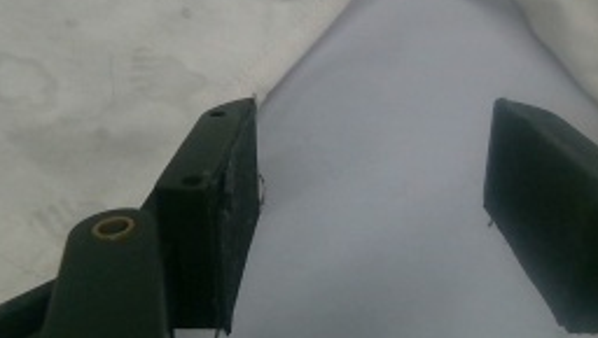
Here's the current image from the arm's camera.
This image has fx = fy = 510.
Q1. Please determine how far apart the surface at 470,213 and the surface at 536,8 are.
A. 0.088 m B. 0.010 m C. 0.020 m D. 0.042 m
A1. A

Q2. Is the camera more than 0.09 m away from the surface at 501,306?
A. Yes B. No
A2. A

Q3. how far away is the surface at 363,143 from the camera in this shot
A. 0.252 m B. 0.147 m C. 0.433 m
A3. B

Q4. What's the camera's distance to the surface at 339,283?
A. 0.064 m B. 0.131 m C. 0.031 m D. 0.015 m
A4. B

